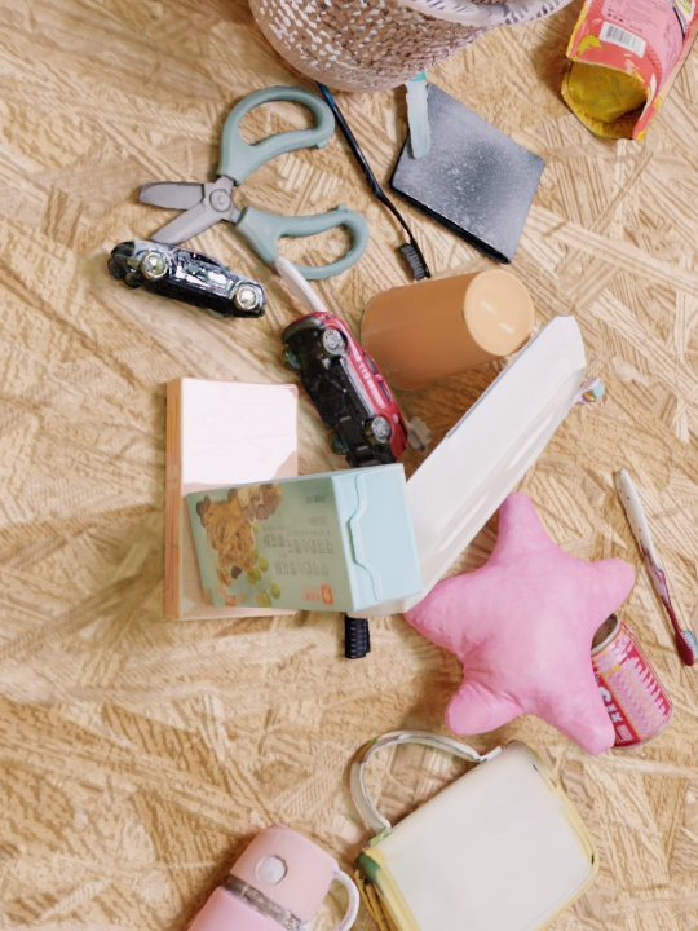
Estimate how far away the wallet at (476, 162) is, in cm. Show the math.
Opposite edges: (404, 139), (525, 223)
Actual size across the view ≈ 11.4 cm
Size in pixels = √((525 − 404)² + (223 − 139)²) = 147 px
Focal length ≈ 1190 px
Depth = focal length × actual size / size in pixels = 1190 × 11.4 / 147 = 92.3 cm
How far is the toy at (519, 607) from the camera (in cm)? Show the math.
Opposite edges: (514, 492), (512, 720)
Actual size across the view ≈ 16.8 cm
Size in pixels = √((514 − 512)² + (720 − 492)²) = 228 px
Depth = focal length × actual size / size in pixels = 1190 × 16.8 / 228 = 87.7 cm
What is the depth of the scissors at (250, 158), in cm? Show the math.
Opposite edges: (151, 236), (369, 234)
Actual size across the view ≈ 14.9 cm
Size in pixels = √((369 − 151)² + (236 − 234)²) = 218 px
Depth = focal length × actual size / size in pixels = 1190 × 14.9 / 218 = 81.3 cm
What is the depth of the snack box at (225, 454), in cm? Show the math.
Opposite edges: (231, 382), (230, 617)
Actual size across the view ≈ 15.6 cm
Size in pixels = √((231 − 230)² + (617 − 382)²) = 235 px
Depth = focal length × actual size / size in pixels = 1190 × 15.6 / 235 = 79.0 cm
